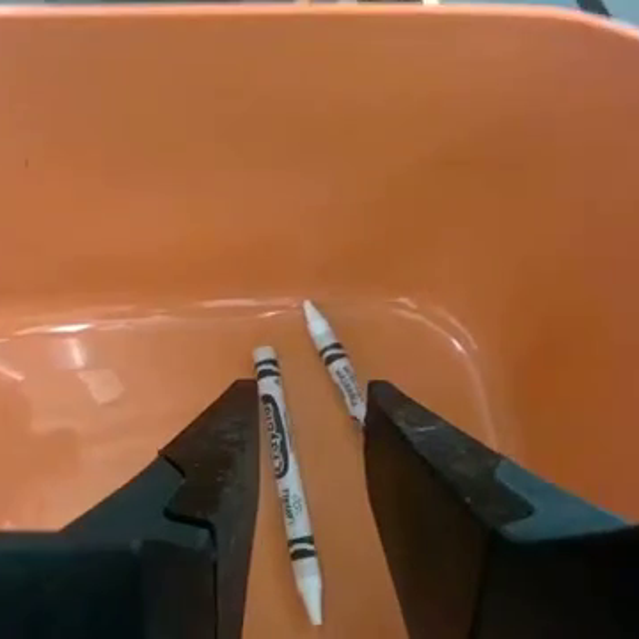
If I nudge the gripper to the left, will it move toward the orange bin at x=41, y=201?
Yes

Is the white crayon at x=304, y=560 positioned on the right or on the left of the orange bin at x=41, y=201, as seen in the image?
Right

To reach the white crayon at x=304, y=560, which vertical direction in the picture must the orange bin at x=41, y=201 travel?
Down

